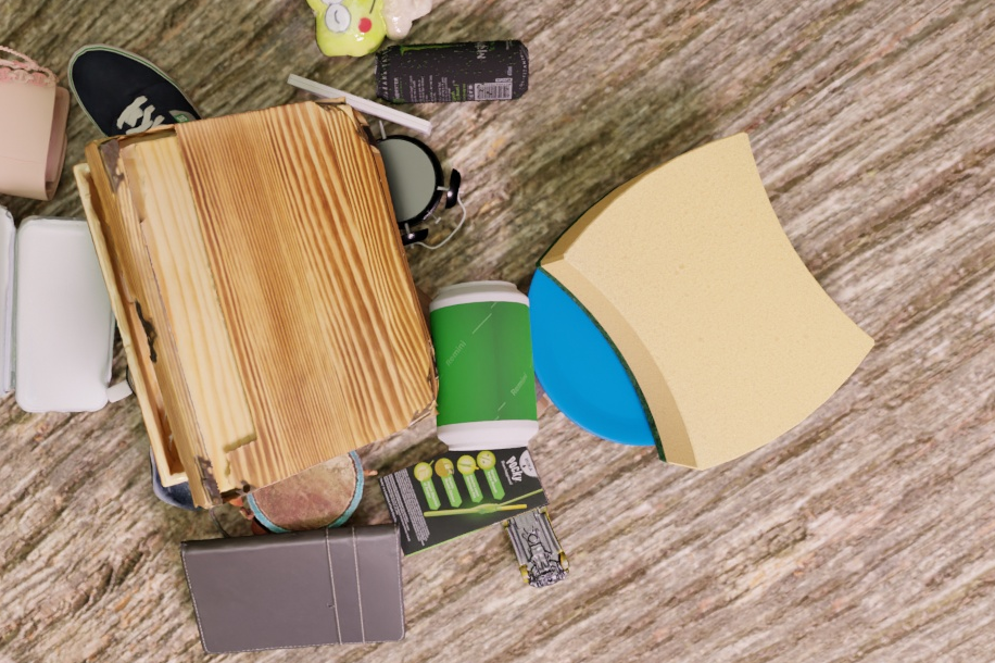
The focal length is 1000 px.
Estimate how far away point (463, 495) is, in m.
0.960
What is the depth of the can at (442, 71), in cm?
90.6
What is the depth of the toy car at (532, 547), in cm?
98.3
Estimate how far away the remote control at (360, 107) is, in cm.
92.2
